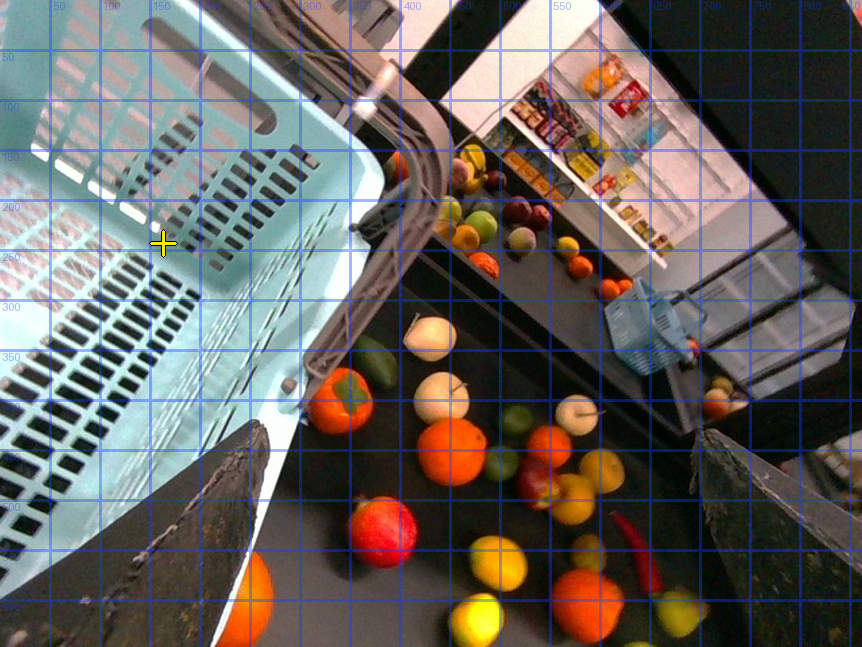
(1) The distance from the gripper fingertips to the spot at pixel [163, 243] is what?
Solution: 17.0 inches
